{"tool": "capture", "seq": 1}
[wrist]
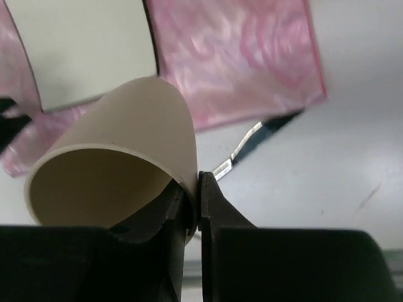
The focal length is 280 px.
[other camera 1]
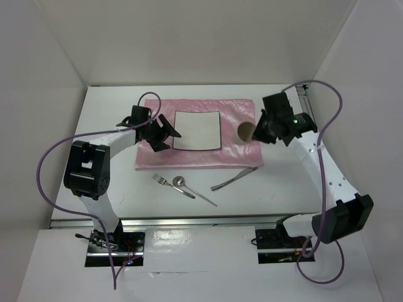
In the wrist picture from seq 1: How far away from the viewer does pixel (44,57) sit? Roughly 41.0 cm.
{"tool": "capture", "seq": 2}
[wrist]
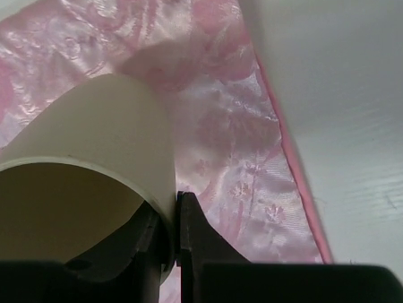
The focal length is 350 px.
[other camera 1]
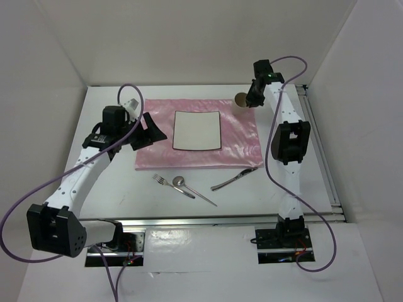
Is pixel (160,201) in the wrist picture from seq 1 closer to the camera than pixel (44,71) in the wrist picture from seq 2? Yes.
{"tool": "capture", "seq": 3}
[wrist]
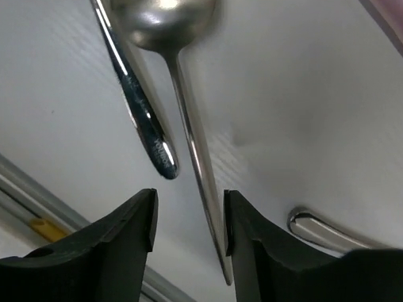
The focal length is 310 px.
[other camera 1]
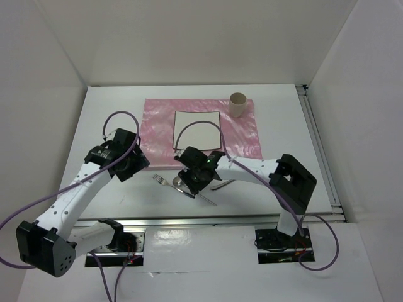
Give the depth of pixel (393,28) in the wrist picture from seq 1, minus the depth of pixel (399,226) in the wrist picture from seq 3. 9.1 cm.
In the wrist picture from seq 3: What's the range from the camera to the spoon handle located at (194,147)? Roughly 17.2 cm.
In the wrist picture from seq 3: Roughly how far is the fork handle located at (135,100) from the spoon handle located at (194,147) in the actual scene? Roughly 4.0 cm.
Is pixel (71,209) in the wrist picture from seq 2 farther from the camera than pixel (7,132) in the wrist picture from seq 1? No.
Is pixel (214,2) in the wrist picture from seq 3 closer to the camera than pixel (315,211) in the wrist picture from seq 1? Yes.
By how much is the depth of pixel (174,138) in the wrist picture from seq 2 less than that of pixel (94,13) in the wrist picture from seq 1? 13.2 cm.
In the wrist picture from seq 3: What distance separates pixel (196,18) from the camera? Roughly 13.8 cm.
